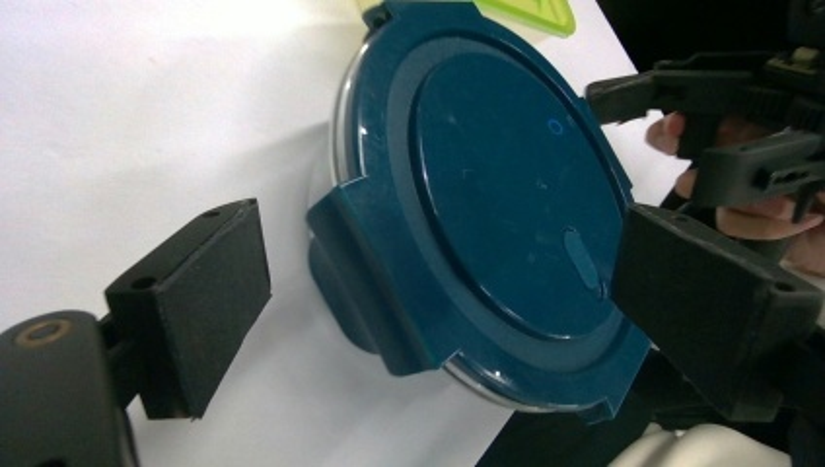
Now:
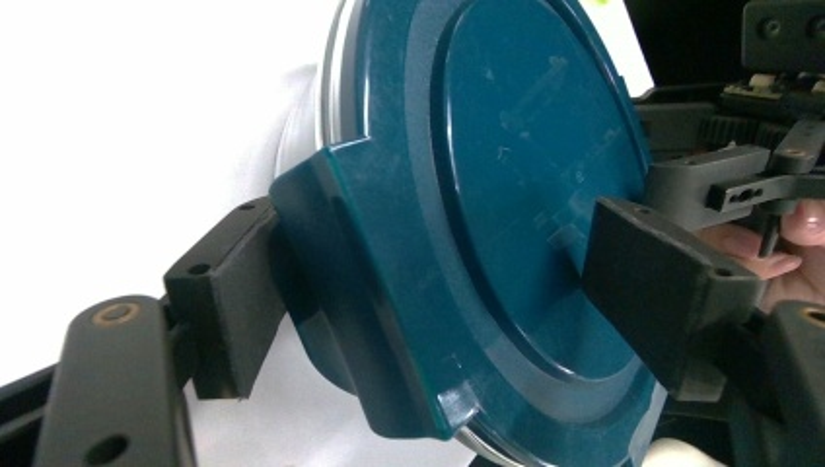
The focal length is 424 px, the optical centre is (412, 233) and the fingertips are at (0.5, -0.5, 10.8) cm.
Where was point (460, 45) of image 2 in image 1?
[426, 102]
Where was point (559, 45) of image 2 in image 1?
[515, 87]
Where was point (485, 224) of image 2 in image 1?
[463, 227]
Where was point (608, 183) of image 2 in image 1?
[572, 188]
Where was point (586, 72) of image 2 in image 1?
[543, 104]
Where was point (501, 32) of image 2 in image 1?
[461, 86]
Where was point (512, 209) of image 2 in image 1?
[485, 215]
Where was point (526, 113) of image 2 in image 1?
[486, 143]
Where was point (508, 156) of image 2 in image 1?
[473, 175]
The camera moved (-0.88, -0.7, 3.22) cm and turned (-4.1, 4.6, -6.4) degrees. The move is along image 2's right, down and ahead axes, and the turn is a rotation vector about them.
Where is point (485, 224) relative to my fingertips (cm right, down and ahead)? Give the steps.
Match in image 1: (463, 227)
Lens distortion: small
Without the rotation = (463, 227) rotated by (4.1, -4.6, 6.4) degrees = (431, 201)
Shift in x = 431 − 485 = -54 px
Pixels from centre = 431 − 412 = 19 px
Depth = (focal length × move right − pixels from centre × move ahead) / shift = (424 × (-0.88) − 19 × 3.22) / (-54) = (-373.12 − 61.18) / (-54) = -434.3 / (-54) = 8.0 cm
Right of the camera = (x − centre x) × depth / focal length = (485 − 412) × 8.0 / 424 = 1.4 cm
Down from the camera = (y − centre y) × depth / focal length = (224 − 233) × 8.0 / 424 = -0.2 cm
From the fingertips = (right, down, depth) − fingertips = (1.4, -0.2, 8.0) − (0.5, -0.5, 10.8) = (0.9, 0.3, -2.8) cm
Between the fingers? maybe
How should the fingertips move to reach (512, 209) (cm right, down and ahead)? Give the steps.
Match in image 1: (485, 215)
Lens distortion: small
Without the rotation = (485, 215) rotated by (4.1, -4.6, 6.4) degrees = (454, 191)
Shift in x = 454 − 512 = -58 px
Pixels from centre = 454 − 412 = 42 px
Depth = (focal length × move right − pixels from centre × move ahead) / shift = (424 × (-0.88) − 42 × 3.22) / (-58) = (-373.12 − 135.24) / (-58) = -508.36 / (-58) = 8.8 cm
Right of the camera = (x − centre x) × depth / focal length = (512 − 412) × 8.8 / 424 = 2.1 cm
Down from the camera = (y − centre y) × depth / focal length = (209 − 233) × 8.8 / 424 = -0.5 cm
From the fingertips = (right, down, depth) − fingertips = (2.1, -0.5, 8.8) − (0.5, -0.5, 10.8) = (1.6, 0.0, -2.0) cm
Between the fingers? yes
